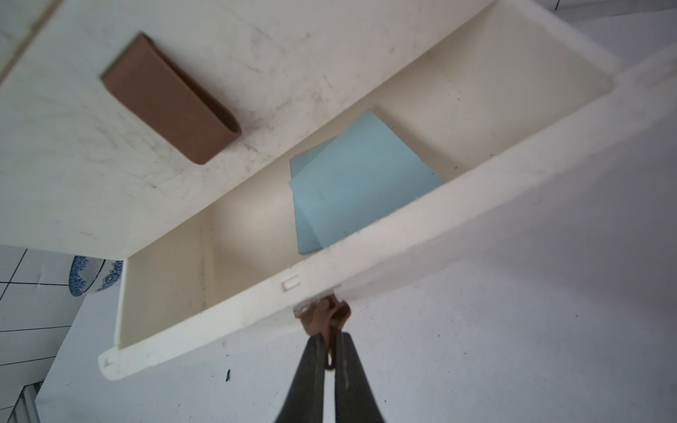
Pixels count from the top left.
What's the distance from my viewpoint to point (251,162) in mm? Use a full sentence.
The distance between the lens and point (251,162) is 118 mm.

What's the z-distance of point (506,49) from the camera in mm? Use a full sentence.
Point (506,49) is at a depth of 107 mm.

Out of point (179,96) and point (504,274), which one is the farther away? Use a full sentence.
Given point (179,96) and point (504,274), the farther one from the lens is point (504,274).

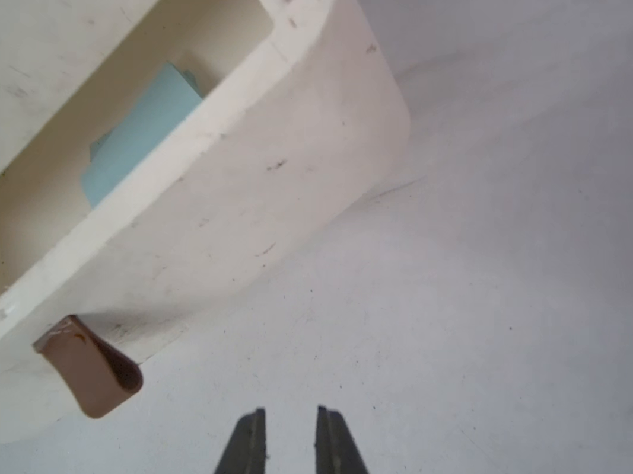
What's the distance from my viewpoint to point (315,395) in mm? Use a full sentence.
The distance between the lens and point (315,395) is 232 mm.

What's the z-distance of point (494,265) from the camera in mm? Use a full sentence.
Point (494,265) is at a depth of 207 mm.

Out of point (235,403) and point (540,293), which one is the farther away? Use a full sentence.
Given point (235,403) and point (540,293), the farther one from the lens is point (235,403).

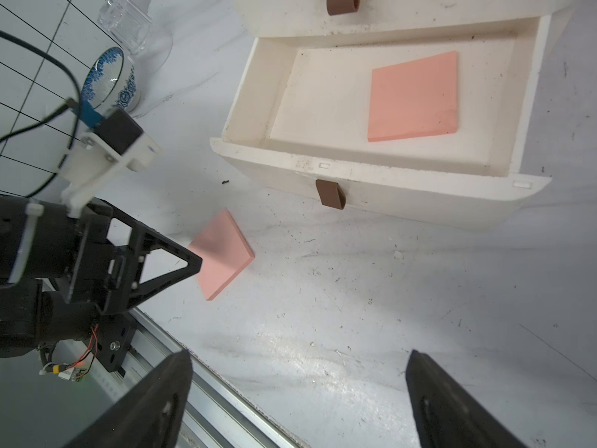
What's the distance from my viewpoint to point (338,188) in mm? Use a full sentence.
The distance between the lens and point (338,188) is 213 mm.

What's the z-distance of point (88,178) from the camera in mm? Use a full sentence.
Point (88,178) is at a depth of 189 mm.

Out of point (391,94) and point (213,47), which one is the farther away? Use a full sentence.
Given point (391,94) and point (213,47), the farther one from the lens is point (213,47).

